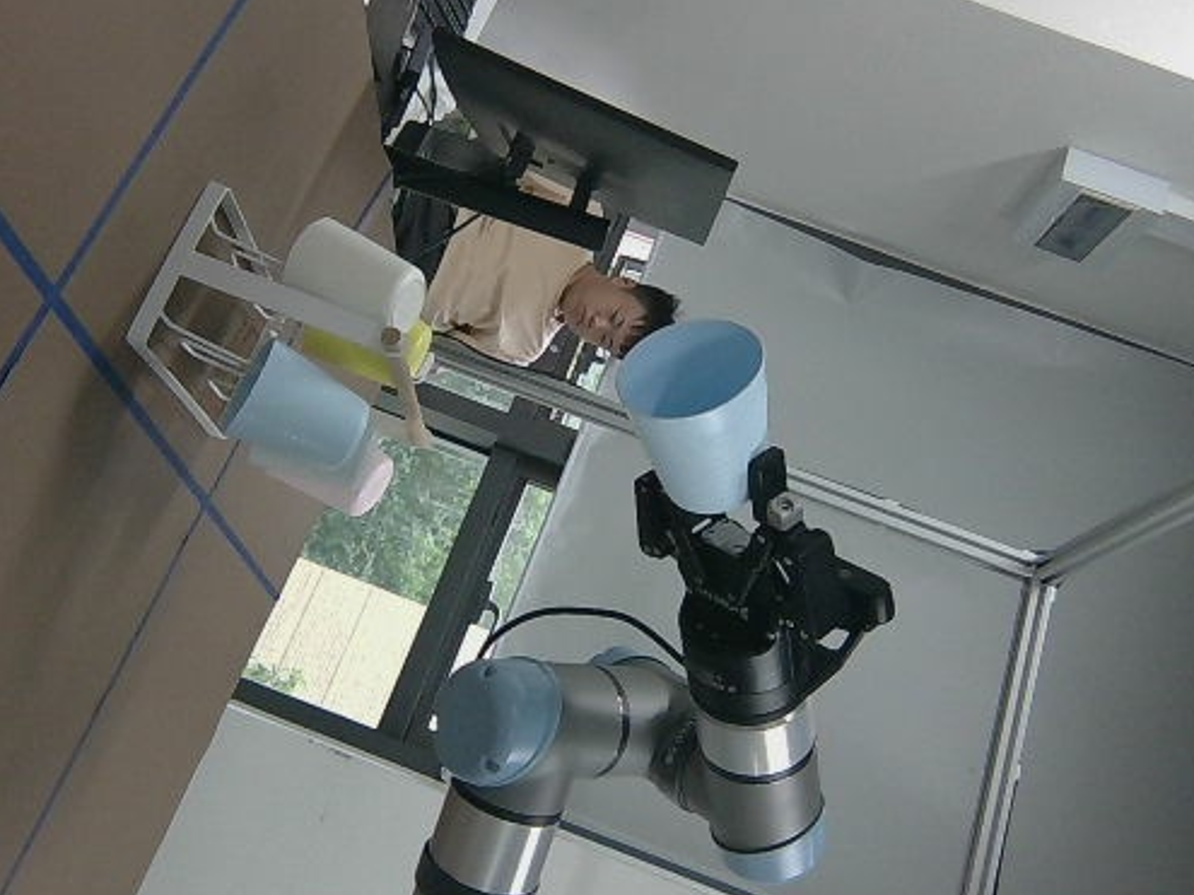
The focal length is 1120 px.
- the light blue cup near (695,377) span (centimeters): 12
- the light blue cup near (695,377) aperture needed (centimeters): 8
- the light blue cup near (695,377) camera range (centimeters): 70
